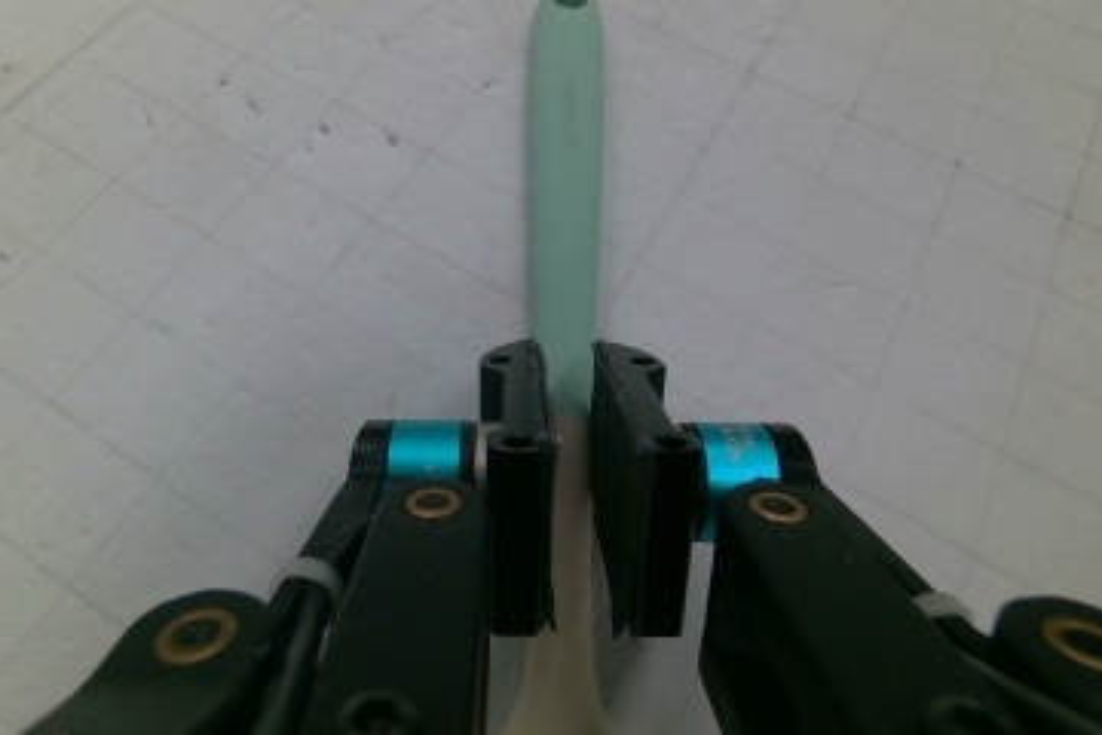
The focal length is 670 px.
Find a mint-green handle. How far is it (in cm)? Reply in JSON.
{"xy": [567, 84], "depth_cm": 14.2}
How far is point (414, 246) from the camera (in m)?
0.13
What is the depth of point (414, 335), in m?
0.12
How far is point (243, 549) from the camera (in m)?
0.10
